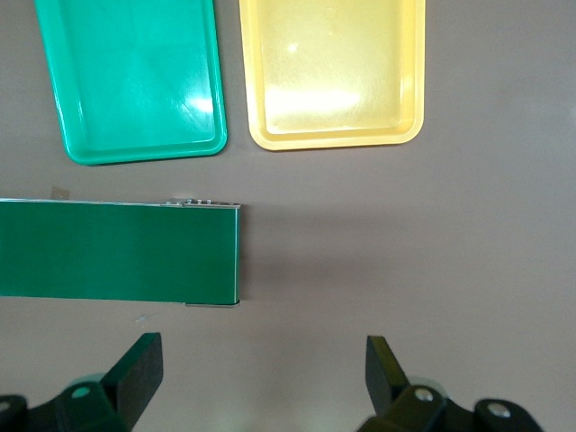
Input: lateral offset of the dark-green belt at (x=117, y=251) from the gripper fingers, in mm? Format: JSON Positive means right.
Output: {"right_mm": -243}
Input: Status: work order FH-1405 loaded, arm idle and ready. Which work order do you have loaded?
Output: The loaded work order is FH-1405.
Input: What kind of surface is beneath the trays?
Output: A plain, smooth greyish surface
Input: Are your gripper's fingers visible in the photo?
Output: Yes, two dark gripper fingers are visible at the bottom.
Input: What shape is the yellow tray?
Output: Rectangular with rounded corners
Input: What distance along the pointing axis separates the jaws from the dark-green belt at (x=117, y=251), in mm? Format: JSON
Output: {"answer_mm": 353}
